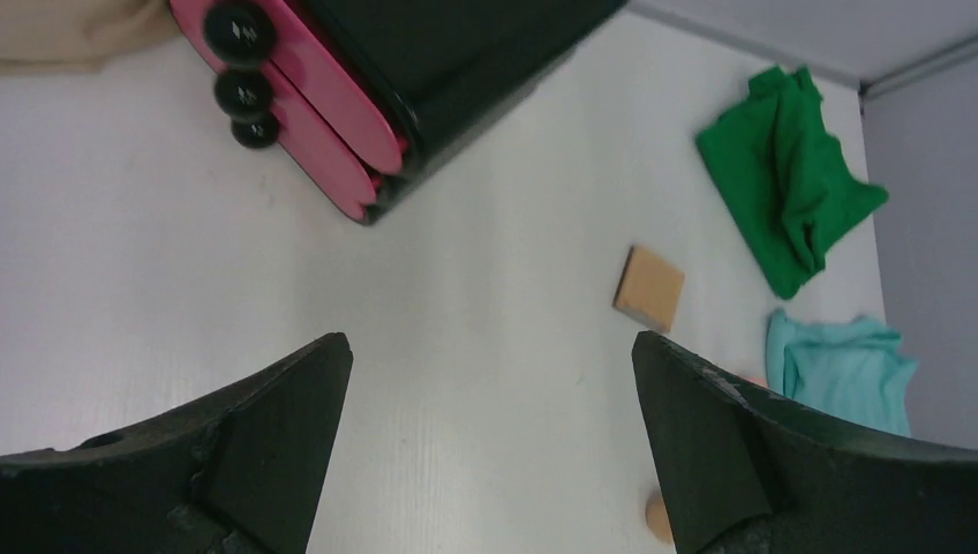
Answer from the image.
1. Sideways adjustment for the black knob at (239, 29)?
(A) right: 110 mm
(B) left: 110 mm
B
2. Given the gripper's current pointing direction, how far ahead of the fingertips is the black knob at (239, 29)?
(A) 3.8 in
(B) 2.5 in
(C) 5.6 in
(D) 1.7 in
C
